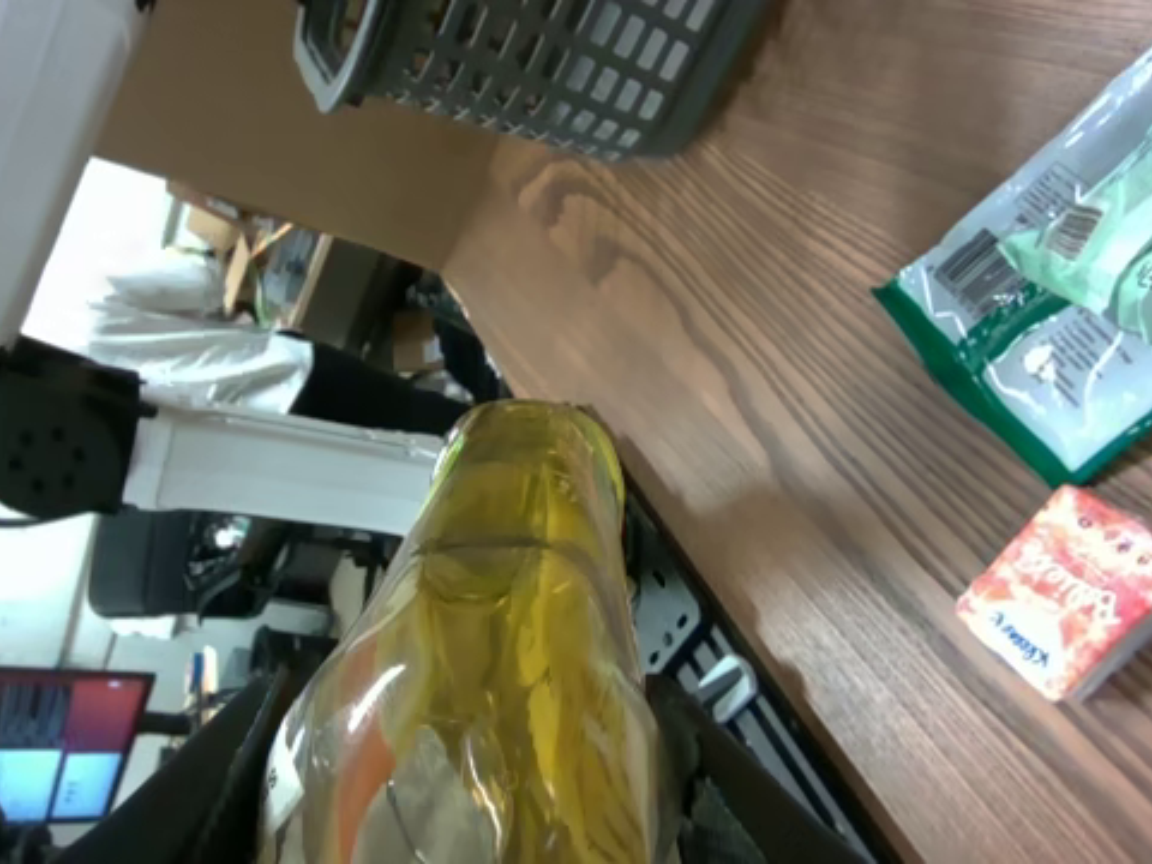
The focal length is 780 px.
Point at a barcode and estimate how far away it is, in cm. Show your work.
Position in the image: (978, 274)
Opposite edges: (959, 247), (1001, 302)
Apparent size = √((1001 - 959)² + (302 - 247)²) = 69 px
True size ≈ 3.4 cm
Depth = focal length × true size / apparent size = 780 × 3.4 / 69 = 38.4 cm
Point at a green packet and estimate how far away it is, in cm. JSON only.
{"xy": [1052, 373], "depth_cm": 33.8}
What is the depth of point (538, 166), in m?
0.827
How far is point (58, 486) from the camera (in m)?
0.368
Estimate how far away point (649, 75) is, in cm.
56.0
